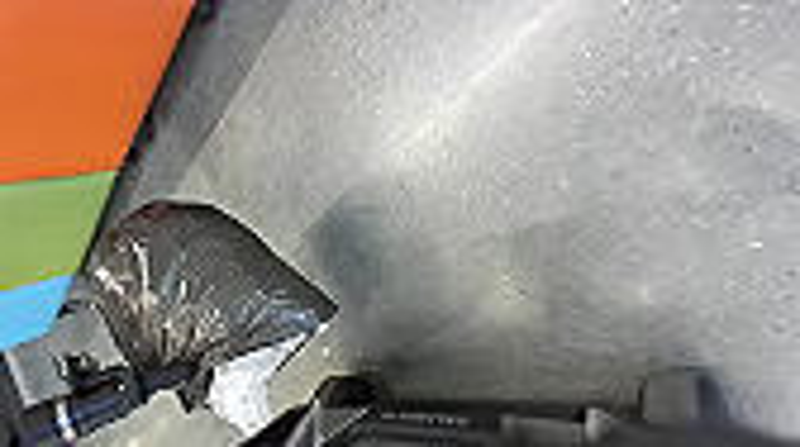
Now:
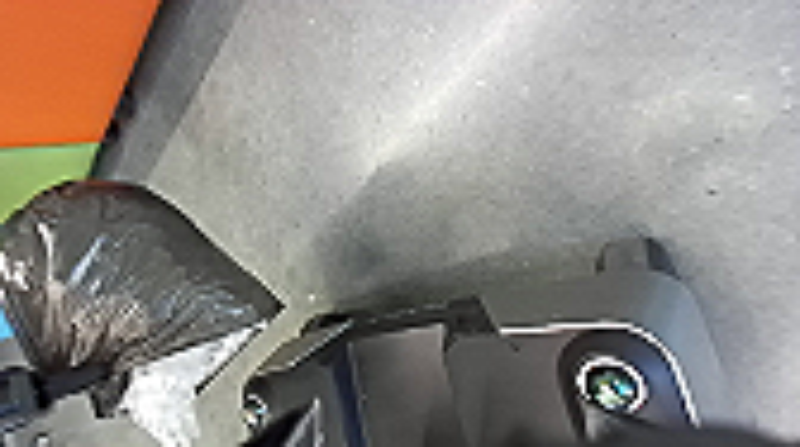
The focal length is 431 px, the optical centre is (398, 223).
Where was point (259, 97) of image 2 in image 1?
[278, 142]
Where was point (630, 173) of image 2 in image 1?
[682, 290]
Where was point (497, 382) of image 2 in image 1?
out of view
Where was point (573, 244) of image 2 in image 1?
[610, 353]
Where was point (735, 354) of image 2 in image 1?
out of view
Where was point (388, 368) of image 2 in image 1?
out of view
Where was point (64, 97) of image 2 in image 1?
[81, 133]
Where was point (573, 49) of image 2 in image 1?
[626, 145]
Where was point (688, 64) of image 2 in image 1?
[763, 182]
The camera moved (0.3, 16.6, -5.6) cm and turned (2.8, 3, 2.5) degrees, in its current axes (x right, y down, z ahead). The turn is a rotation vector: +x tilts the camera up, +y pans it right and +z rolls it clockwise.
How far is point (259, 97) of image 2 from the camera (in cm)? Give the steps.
Match in image 1: (278, 142)
Lens distortion: small
Without the rotation = (278, 142) rotated by (-2.8, -3, -2.5) degrees = (251, 168)
Shift in y = 168 − 97 = 71 px
Pixels from centre = 168 − 223 = -55 px
Depth = (focal length × move down − pixels from centre × move ahead) / shift = (431 × 16.6 − (-55) × (-5.6)) / 71 = (7154.6 − 308) / 71 = 6846.6 / 71 = 96.4 cm
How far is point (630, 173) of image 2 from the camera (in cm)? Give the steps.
Match in image 1: (682, 290)
Lens distortion: small
Without the rotation = (682, 290) rotated by (-2.8, -3, -2.5) degrees = (656, 297)
Shift in y = 297 − 173 = 124 px
Pixels from centre = 297 − 223 = 74 px
Depth = (focal length × move down − pixels from centre × move ahead) / shift = (431 × 16.6 − 74 × (-5.6)) / 124 = (7154.6 − (-414.4)) / 124 = 7569 / 124 = 61.0 cm
